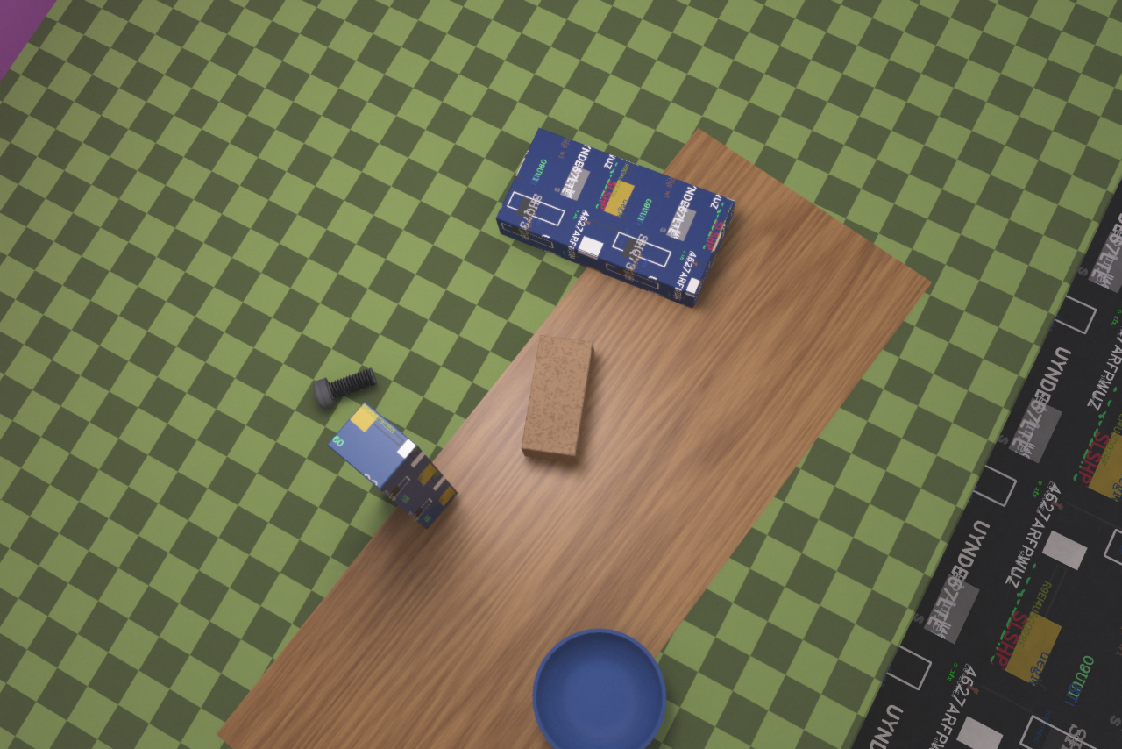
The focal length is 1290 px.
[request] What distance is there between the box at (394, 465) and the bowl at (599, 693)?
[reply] Close to 27.1cm.
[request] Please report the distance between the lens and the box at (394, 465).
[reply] About 87.6cm.
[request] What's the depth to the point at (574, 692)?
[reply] I'd say 101.1cm.
